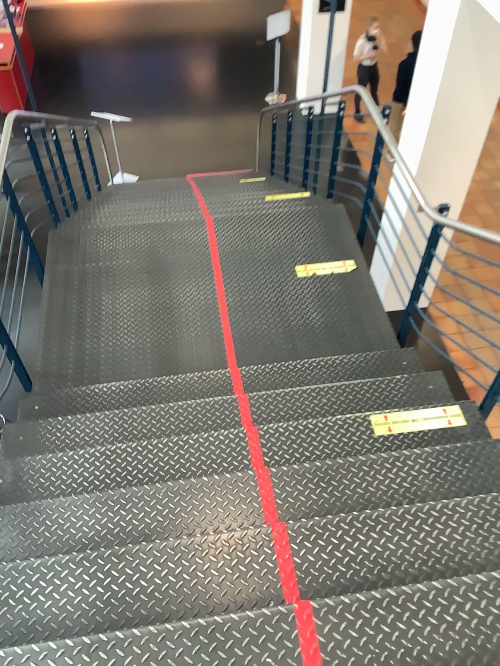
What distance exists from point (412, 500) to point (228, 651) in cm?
87

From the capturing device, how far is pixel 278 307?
12.4 ft

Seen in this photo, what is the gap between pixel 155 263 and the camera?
4.01 meters

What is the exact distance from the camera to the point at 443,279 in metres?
3.04

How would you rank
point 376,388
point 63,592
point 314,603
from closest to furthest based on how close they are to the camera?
1. point 314,603
2. point 63,592
3. point 376,388

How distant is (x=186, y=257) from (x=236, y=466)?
6.64ft

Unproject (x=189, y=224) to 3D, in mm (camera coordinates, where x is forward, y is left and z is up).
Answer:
(4384, 451, 811)

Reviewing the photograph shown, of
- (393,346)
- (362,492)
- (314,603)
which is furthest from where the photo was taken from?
(393,346)

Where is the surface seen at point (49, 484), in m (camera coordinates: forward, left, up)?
(2.36, 0.80, -0.60)

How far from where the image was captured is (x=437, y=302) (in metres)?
3.10

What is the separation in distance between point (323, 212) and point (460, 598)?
10.7 ft

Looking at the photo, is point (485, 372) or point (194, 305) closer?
point (485, 372)

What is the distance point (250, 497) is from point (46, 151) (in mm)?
3599

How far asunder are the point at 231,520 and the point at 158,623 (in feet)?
1.67

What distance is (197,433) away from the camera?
2645mm

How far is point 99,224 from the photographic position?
4.48m

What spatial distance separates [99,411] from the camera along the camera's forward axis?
291cm

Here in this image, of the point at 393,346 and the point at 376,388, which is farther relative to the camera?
the point at 393,346

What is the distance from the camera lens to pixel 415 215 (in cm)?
327

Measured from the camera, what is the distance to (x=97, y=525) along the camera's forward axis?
2.10 meters

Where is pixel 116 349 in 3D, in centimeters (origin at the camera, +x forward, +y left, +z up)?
(351, 79, -10)

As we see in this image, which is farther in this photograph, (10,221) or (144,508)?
(10,221)

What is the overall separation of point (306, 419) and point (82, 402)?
1159mm
